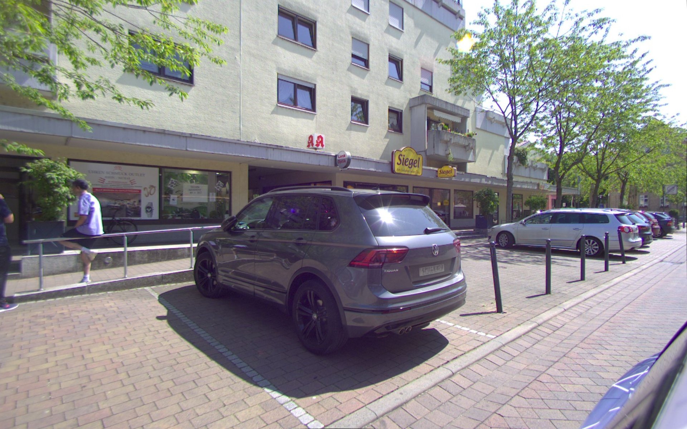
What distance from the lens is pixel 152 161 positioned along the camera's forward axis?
11.3m

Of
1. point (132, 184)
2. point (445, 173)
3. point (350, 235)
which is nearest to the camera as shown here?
point (350, 235)

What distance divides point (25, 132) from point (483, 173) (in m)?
20.0

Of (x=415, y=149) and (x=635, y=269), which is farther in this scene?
(x=415, y=149)

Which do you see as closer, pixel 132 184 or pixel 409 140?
pixel 132 184

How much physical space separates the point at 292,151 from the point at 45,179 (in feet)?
22.2

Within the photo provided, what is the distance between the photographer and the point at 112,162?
10.6m

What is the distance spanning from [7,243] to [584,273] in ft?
34.2

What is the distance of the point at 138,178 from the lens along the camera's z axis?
1110 centimetres

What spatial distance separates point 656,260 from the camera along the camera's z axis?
10499 millimetres

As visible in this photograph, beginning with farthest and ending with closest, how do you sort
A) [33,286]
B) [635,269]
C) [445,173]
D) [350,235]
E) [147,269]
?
[445,173], [635,269], [147,269], [33,286], [350,235]

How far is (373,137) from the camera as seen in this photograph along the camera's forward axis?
17.8 m

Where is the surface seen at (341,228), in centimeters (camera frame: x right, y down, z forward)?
(2, 16, 341)

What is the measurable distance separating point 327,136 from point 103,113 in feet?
27.6

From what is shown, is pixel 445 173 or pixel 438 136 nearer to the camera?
pixel 445 173

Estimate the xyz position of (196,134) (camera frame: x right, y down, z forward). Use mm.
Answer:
(-4882, -2501, 12176)

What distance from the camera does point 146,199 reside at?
1124 centimetres

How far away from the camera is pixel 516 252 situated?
11.5 metres

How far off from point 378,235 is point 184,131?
10672 millimetres

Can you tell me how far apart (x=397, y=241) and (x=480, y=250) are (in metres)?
9.95

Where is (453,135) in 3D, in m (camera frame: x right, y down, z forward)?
(6.22, -3.89, 19.24)

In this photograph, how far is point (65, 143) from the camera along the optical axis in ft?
31.1

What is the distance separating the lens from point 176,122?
1177cm
